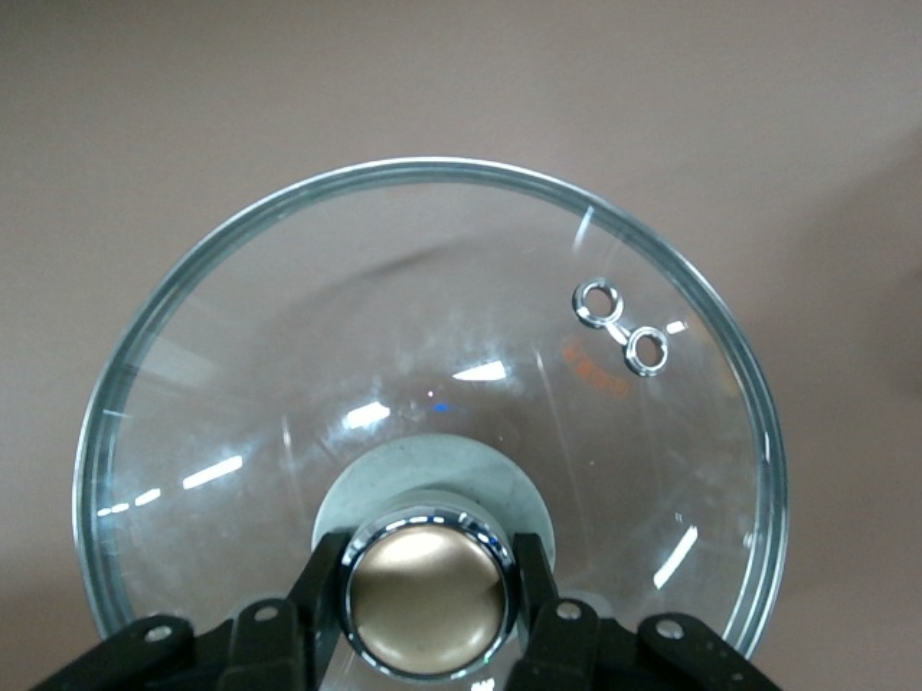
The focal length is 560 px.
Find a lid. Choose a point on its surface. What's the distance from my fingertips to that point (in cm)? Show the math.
Where the fingertips would meet: at (430, 562), depth ≈ 16.4 cm
Lid: at (222, 468), depth ≈ 21.8 cm
Forward = object depth − fingertip depth = 21.8 − 16.4 = 5.4 cm
Right of the fingertips ≈ -8.5 cm
Down from the fingertips ≈ -1.6 cm
Distance = √(forward² + right² + down²) = √(5.4² + (-8.5)² + (-1.6)²) = 10.2 cm
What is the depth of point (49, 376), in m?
0.31
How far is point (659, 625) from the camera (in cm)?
10.7
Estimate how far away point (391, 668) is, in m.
0.13
